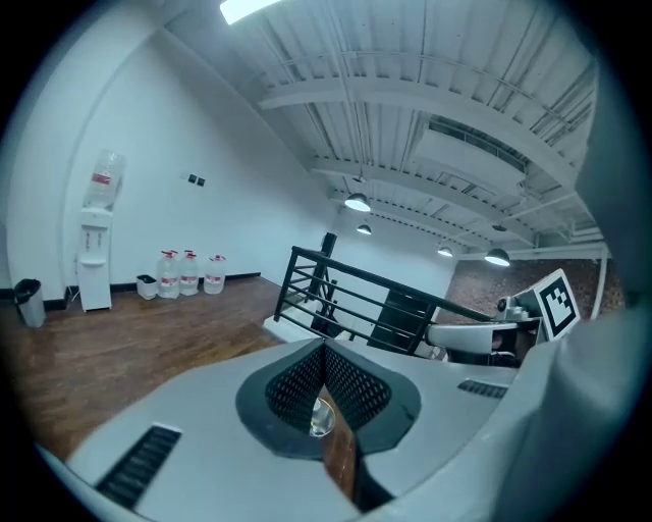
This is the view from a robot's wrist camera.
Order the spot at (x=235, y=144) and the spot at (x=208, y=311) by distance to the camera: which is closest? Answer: the spot at (x=208, y=311)
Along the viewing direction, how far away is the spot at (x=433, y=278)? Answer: roughly 4.9 m
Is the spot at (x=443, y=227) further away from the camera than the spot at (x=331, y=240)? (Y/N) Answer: Y
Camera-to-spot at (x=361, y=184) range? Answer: roughly 3.9 m
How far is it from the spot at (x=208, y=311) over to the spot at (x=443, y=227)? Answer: roughly 5.8 m
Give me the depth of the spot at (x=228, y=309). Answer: roughly 1.6 m
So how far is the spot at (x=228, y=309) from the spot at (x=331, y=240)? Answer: roughly 1.8 m
